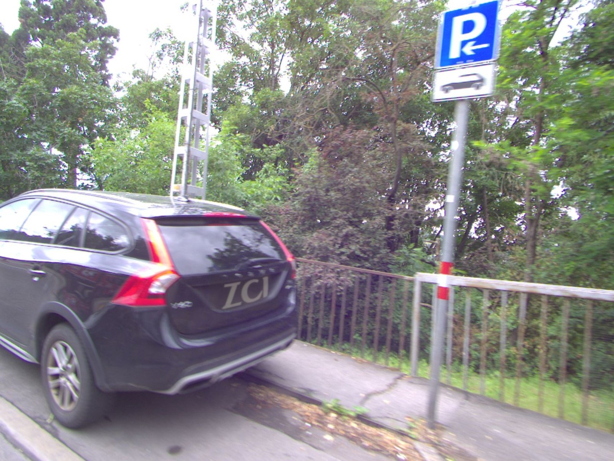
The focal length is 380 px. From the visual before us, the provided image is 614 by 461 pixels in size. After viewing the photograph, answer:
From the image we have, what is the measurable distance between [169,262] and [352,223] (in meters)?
6.02

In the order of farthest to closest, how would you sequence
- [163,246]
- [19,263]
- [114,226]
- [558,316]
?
[558,316] → [19,263] → [114,226] → [163,246]

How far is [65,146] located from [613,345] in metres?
17.2

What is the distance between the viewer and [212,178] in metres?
8.24

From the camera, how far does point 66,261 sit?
2.58 meters

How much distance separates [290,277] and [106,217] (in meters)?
1.48

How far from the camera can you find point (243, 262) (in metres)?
2.62

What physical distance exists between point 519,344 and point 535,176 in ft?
11.3

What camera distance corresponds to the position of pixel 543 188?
569 centimetres

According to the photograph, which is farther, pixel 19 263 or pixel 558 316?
pixel 558 316

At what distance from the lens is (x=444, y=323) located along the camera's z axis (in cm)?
719

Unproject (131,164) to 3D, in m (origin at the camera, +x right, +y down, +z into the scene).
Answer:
(-4.69, -1.68, 10.25)

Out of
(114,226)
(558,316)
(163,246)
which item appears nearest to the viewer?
(163,246)

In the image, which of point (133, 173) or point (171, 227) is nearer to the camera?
point (171, 227)

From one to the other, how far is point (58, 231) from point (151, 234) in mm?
952

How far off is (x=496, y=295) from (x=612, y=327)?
2.30 m

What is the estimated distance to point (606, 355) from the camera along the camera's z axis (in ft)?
18.4

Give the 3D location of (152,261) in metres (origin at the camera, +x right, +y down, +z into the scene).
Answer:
(-0.92, 0.18, 2.28)

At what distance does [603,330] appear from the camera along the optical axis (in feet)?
20.7

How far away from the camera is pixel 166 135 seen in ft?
34.3

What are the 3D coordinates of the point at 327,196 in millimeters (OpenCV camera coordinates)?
(404, -639, 7576)

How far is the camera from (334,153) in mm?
7648

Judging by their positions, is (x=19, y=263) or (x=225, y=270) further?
(x=19, y=263)
